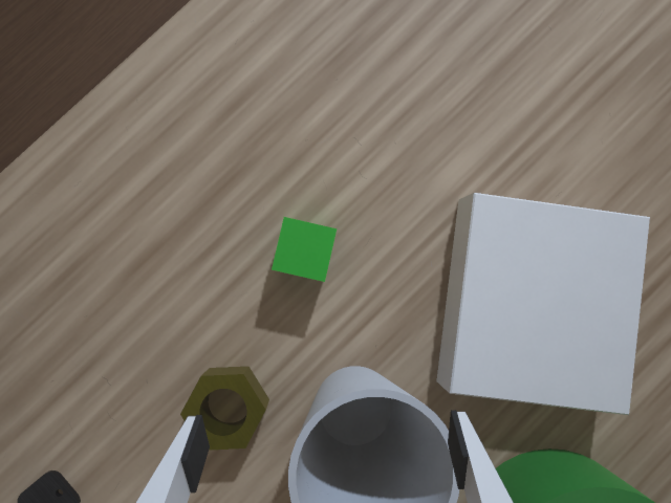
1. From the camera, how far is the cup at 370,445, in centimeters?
26.2 centimeters
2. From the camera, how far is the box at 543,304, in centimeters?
24.9 centimeters
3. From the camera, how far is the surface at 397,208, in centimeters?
27.6 centimeters
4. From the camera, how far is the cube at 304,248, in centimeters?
24.4 centimeters
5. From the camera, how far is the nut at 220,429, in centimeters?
25.6 centimeters
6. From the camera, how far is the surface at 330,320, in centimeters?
27.2 centimeters
